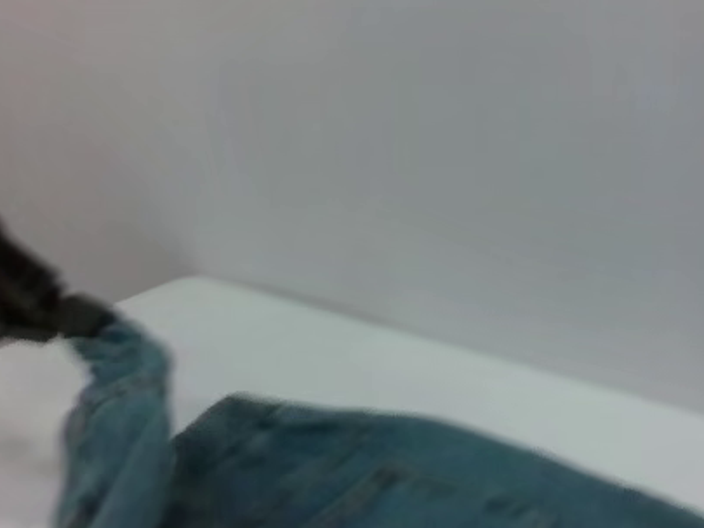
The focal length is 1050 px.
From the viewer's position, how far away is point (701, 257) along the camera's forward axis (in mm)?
522

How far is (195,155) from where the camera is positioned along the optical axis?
857mm

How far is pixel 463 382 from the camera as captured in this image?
0.674 meters

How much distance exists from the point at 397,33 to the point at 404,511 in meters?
0.277

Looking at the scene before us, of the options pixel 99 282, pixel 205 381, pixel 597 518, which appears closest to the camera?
pixel 597 518

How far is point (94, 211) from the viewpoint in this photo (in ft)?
3.392

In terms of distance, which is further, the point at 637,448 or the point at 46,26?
the point at 46,26

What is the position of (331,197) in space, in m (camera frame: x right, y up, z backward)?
(-0.015, 0.047, -0.739)

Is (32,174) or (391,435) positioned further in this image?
(32,174)

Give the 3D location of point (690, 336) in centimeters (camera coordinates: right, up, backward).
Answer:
(18.0, -3.8, -54.7)

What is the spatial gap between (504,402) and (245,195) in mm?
292

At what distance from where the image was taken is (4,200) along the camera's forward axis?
1.179 m

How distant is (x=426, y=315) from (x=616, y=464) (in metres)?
0.203

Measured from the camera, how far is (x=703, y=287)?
0.528 metres

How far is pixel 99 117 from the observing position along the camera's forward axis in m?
0.950

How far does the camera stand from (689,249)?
0.525 meters

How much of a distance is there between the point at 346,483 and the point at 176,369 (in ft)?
0.942

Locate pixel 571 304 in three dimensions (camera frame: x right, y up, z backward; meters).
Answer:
(0.127, -0.024, -0.604)

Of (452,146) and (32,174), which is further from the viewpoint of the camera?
(32,174)

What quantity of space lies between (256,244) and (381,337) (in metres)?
0.139

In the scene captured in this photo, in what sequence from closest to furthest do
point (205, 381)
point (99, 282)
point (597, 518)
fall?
point (597, 518)
point (205, 381)
point (99, 282)

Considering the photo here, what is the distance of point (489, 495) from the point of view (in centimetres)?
52.2

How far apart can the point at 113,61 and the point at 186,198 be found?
0.414ft
